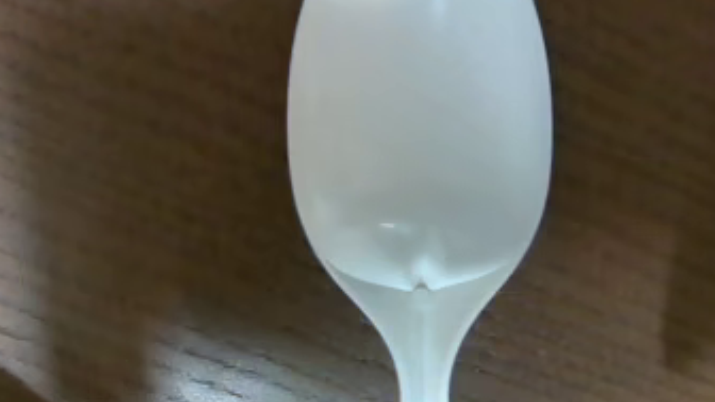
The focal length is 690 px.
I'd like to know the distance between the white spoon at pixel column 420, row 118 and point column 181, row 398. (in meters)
0.059
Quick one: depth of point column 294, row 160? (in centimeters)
10.1
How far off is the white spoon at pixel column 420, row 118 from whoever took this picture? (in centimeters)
9.9
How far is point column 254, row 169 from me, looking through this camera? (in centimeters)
10.3
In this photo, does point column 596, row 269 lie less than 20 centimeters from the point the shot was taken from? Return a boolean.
True
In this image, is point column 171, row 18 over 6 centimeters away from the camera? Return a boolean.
True
